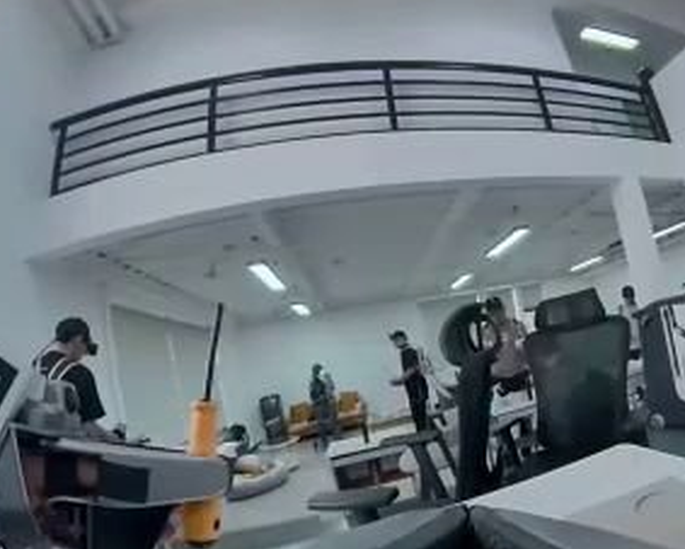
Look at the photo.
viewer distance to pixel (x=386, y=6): 3.6 m.
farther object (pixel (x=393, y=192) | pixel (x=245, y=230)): Pixel (x=245, y=230).
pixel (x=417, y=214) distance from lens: 3.9 m.
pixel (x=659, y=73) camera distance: 2.9 m.
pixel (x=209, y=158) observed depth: 2.9 m.
